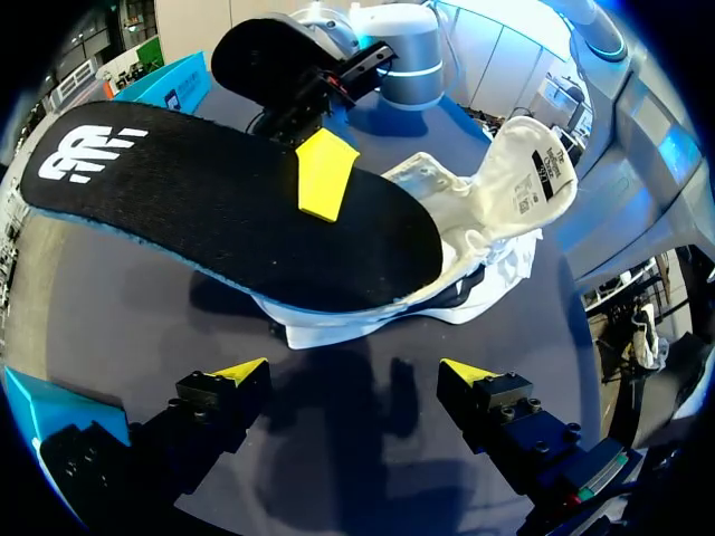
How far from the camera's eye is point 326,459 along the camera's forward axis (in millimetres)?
154

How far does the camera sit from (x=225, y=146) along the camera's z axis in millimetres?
73

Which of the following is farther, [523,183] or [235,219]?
[523,183]

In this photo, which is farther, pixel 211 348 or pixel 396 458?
pixel 211 348

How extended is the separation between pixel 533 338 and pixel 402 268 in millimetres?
222

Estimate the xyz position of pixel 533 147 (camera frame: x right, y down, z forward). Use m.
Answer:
(0.111, -0.078, 0.100)

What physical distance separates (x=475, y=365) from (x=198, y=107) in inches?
28.28

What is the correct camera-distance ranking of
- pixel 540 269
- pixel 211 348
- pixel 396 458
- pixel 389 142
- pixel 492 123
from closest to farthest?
pixel 396 458 < pixel 211 348 < pixel 540 269 < pixel 389 142 < pixel 492 123

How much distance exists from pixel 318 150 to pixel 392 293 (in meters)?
0.076

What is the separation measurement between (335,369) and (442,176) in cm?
17.0

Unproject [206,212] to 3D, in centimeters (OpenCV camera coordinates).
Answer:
(-5.1, -2.1, 6.7)

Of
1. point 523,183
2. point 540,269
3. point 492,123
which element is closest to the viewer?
point 523,183

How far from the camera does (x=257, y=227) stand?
80 mm

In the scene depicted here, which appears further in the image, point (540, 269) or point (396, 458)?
point (540, 269)

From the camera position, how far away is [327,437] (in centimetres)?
16.3

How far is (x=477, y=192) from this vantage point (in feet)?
0.492

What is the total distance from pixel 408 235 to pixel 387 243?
0.65 inches

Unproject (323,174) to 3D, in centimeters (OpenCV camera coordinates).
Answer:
(-1.4, -4.4, 9.7)

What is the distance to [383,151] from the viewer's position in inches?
12.28

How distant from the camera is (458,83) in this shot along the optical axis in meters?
1.595

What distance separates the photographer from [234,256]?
0.072 m

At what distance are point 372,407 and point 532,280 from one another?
0.249 m

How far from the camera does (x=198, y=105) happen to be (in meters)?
0.373
